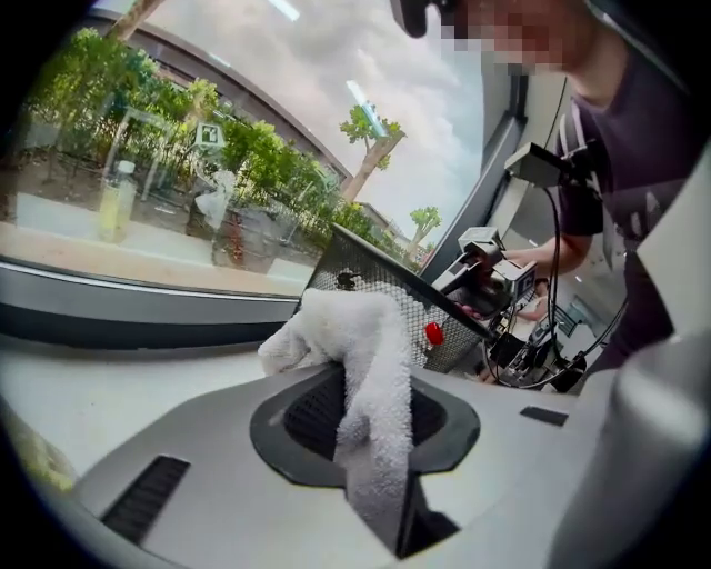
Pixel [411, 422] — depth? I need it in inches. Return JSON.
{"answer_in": 2.8}
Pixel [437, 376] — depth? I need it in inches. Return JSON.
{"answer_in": 3.3}
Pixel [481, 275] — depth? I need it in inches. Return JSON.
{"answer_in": 10.3}
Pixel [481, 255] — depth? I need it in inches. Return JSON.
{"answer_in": 10.0}
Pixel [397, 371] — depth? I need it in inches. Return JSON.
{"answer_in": 3.2}
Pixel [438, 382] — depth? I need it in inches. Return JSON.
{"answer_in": 3.0}
